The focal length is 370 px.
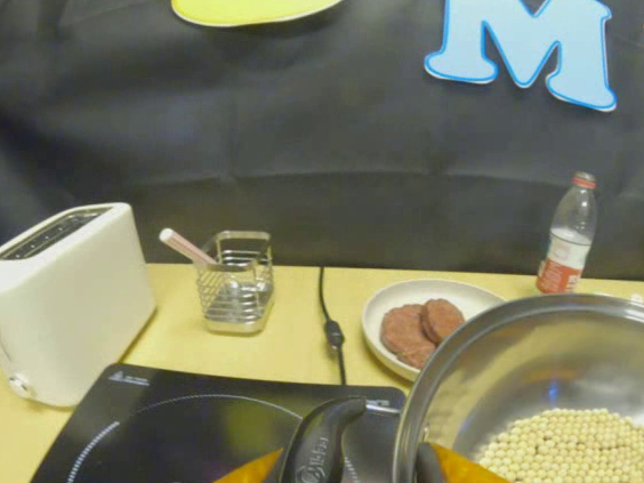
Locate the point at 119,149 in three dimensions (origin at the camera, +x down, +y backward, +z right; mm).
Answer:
(-189, -534, -341)

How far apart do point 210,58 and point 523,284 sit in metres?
0.652

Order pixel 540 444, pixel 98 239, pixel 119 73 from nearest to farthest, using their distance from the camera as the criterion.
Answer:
1. pixel 540 444
2. pixel 98 239
3. pixel 119 73

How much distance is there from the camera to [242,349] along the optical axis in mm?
408

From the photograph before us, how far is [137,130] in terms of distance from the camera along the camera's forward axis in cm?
52.4

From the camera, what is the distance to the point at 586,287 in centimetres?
51.6

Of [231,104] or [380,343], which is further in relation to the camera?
[231,104]

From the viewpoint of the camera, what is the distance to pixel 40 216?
0.564 metres

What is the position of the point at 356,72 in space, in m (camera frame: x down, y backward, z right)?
(-0.296, -0.502, 0.047)

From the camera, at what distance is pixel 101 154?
53.4 centimetres

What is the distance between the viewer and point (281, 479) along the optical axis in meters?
0.103

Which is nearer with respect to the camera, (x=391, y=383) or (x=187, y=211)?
(x=391, y=383)

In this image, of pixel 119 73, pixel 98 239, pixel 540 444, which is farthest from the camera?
pixel 119 73

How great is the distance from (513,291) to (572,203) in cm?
18.9

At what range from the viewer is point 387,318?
0.431m

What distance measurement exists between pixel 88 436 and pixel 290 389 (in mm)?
177

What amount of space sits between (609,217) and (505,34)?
0.415m

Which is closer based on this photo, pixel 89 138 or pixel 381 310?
pixel 381 310

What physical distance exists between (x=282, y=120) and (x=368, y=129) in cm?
13.0

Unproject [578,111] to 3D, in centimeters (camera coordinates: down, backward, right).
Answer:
(-27.7, -47.7, 42.6)

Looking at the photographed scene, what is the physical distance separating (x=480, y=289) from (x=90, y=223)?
1.650 ft

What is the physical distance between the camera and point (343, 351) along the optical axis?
0.368 meters

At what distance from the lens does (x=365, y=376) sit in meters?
0.362
